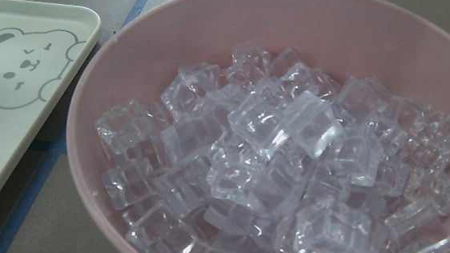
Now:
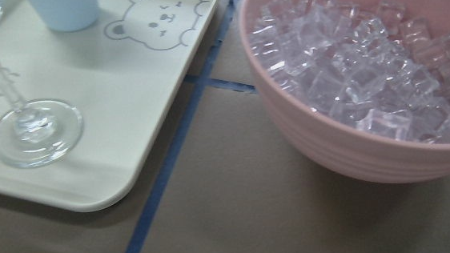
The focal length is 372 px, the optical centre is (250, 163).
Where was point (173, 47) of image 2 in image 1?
[27, 104]
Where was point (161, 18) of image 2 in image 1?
[21, 65]
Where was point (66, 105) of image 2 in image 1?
out of view
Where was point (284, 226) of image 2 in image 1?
out of view
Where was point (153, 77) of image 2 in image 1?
out of view
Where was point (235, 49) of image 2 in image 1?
hidden
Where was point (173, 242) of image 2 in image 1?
out of view
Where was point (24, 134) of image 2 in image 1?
out of view
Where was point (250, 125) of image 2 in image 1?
hidden
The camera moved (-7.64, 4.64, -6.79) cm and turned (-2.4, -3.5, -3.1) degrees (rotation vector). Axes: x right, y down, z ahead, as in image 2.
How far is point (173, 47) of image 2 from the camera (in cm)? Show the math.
In image 1: (27, 104)
Lens distortion: small
Without the rotation = (27, 104) rotated by (2.4, 3.5, 3.1) degrees = (59, 79)
Parallax in x = 59 − 173 = -114 px
Pixels from centre = 59 − 250 = -191 px
Depth = (focal length × move right − pixels from centre × move ahead) ÷ parallax = (372 × (-7.64) − (-191) × (-6.79)) ÷ (-114) = (-2842.08 − 1296.89) ÷ (-114) = -4138.97 ÷ (-114) = 36.3 cm
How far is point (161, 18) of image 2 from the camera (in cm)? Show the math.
In image 1: (21, 65)
Lens distortion: small
Without the rotation = (21, 65) rotated by (2.4, 3.5, 3.1) degrees = (54, 40)
Parallax in x = 54 − 161 = -107 px
Pixels from centre = 54 − 250 = -196 px
Depth = (focal length × move right − pixels from centre × move ahead) ÷ parallax = (372 × (-7.64) − (-196) × (-6.79)) ÷ (-107) = (-2842.08 − 1330.84) ÷ (-107) = -4172.92 ÷ (-107) = 39.0 cm
